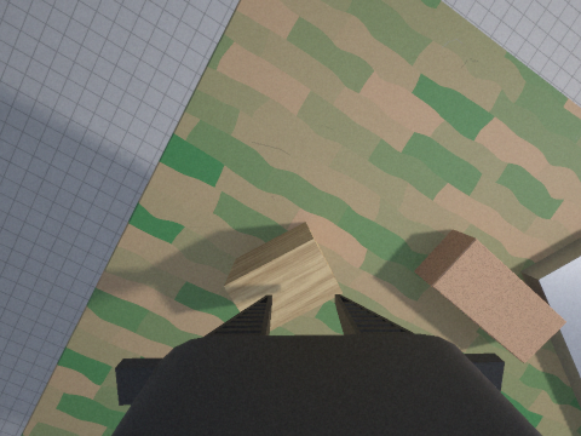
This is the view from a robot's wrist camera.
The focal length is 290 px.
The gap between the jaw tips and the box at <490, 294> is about 16.1 cm.
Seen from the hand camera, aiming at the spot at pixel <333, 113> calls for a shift up.
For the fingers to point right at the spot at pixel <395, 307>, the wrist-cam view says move down.
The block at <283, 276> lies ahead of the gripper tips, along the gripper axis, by 2.4 cm.
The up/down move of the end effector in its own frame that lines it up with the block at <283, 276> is 0.4 cm up.
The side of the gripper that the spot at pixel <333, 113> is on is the right.
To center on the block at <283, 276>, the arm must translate left.
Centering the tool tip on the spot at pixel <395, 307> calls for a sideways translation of 8.7 cm to the right.
